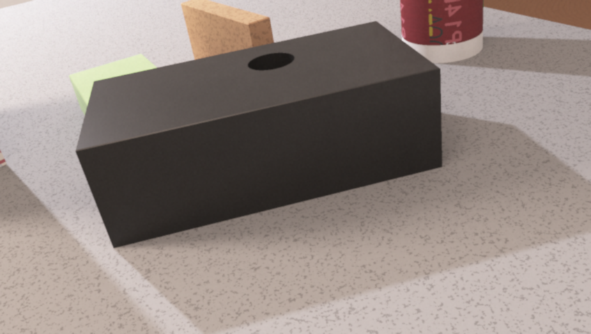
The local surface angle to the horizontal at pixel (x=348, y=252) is 0°.
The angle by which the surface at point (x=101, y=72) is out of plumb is 90°.
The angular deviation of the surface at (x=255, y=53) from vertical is 89°.
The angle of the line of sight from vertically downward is 60°.
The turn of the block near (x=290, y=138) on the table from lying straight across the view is 12°.
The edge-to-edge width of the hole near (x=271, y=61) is 2.9 cm.
